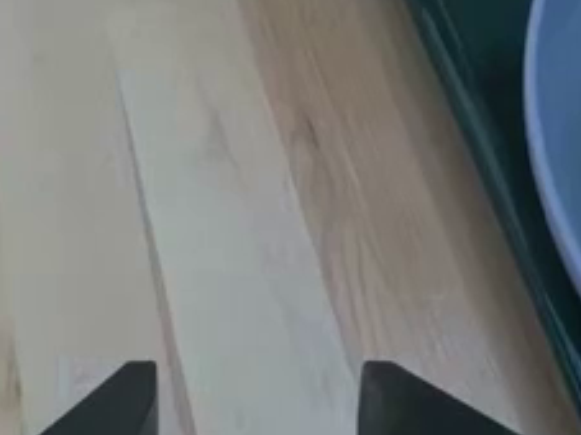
Of the spot at pixel (x=154, y=62) and the spot at pixel (x=569, y=129), is the latter farther from the camera? Write 1 for yes and 0 for no. 0
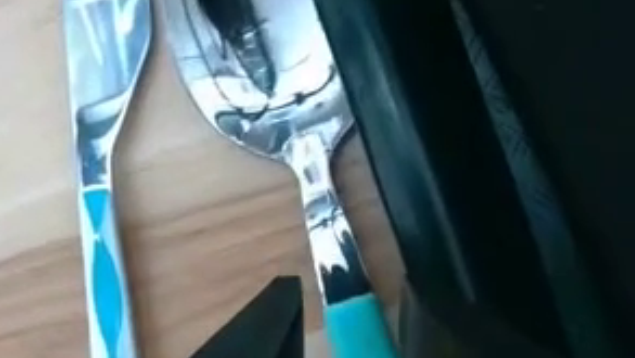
Of the spot at pixel (x=607, y=3) and the spot at pixel (x=293, y=322), is the latter farther from the camera? Write 1 for yes and 0 for no. 0
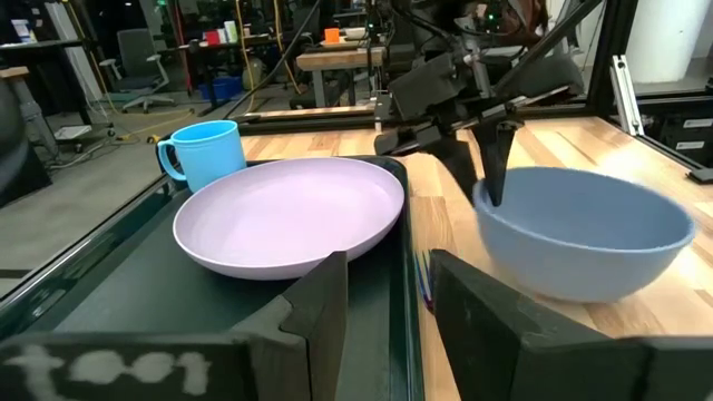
Of the spot at pixel (x=306, y=238) and the spot at pixel (x=594, y=77), is the latter farther from the camera? Write 1 for yes and 0 for no. 1
